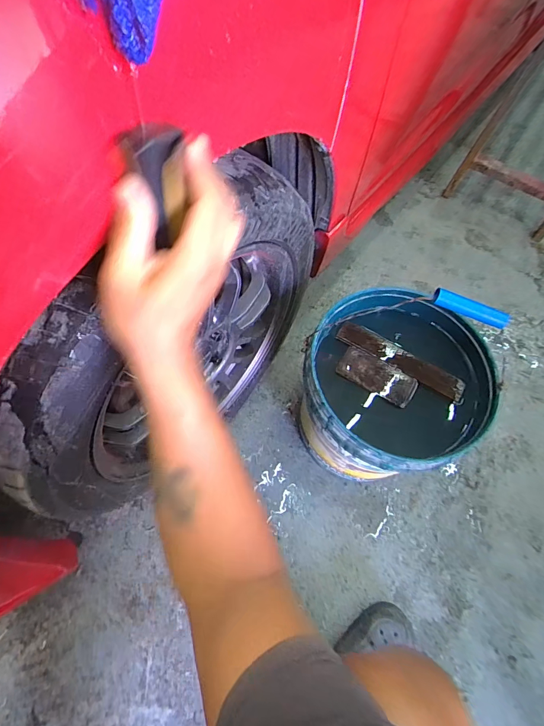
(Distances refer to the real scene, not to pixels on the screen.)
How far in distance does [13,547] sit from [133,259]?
573 millimetres

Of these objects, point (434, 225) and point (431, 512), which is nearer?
point (431, 512)

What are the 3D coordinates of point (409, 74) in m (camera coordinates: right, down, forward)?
(0.378, -0.791, 1.010)

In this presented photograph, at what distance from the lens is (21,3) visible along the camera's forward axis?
1.229ft

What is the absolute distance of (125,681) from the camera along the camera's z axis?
647 millimetres

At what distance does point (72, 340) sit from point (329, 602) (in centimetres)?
68.6

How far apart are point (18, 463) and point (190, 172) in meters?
0.326

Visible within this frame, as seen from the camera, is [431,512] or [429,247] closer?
[431,512]

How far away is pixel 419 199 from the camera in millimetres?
1340

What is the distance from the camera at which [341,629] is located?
2.283 feet

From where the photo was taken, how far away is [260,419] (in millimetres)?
870

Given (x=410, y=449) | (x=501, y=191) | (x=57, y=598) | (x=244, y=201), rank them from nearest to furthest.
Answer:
(x=244, y=201)
(x=410, y=449)
(x=57, y=598)
(x=501, y=191)

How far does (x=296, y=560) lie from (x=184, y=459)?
0.559 metres

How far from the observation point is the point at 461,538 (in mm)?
776

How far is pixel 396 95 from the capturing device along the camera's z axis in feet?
3.383

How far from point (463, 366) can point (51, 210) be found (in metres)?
0.676

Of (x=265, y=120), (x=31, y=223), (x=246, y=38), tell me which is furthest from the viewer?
(x=265, y=120)

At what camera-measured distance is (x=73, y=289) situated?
319 millimetres

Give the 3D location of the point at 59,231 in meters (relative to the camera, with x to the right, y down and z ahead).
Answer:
(-0.139, -0.086, 0.241)

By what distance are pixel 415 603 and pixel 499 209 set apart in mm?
1370

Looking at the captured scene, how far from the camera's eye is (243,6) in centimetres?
26.4

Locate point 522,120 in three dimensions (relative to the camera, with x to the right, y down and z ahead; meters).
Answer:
(1.209, -1.166, 1.773)

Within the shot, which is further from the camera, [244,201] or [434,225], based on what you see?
[434,225]
